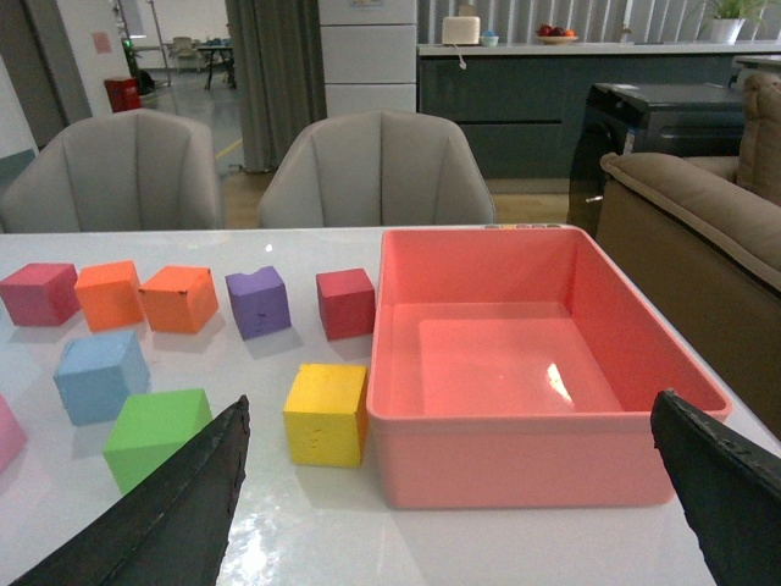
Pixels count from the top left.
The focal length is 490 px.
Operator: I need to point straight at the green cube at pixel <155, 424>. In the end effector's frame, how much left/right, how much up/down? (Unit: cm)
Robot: Go 19.1 centimeters to the left and 20.1 centimeters down.
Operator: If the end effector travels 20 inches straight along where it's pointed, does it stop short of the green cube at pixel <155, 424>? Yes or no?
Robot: No.
